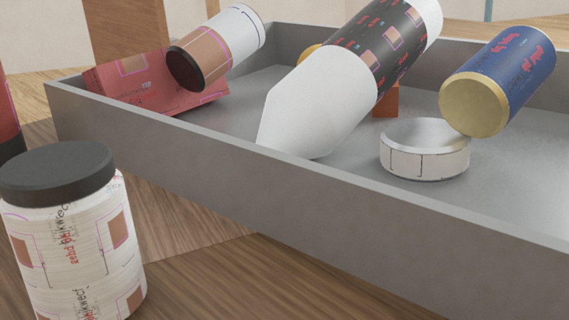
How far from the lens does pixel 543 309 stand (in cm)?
29.1

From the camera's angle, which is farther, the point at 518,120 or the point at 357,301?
the point at 518,120

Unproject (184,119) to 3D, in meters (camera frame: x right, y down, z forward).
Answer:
(-0.130, -0.053, 0.699)

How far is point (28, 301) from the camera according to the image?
0.39m

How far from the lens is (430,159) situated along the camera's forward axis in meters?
0.48

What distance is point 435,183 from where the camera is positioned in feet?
1.62

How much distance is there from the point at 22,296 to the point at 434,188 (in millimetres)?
348

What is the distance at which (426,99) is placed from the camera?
701 millimetres

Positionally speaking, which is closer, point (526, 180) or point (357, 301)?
point (357, 301)

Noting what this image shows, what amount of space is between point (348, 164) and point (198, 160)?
0.16 metres

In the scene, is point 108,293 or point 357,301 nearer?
point 108,293

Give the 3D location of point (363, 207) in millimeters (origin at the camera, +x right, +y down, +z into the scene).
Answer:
(52, 31, 355)

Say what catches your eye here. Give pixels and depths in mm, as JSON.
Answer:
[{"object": "bottle", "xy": [347, 77], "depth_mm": 528}, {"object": "can", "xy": [497, 81], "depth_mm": 456}, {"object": "jar", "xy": [72, 232], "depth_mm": 312}]

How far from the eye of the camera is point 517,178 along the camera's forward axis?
491mm

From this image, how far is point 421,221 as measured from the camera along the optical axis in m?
0.33

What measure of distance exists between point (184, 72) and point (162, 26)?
113.9 cm

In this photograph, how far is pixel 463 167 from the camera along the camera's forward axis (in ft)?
1.64

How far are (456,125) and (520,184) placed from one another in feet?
0.25
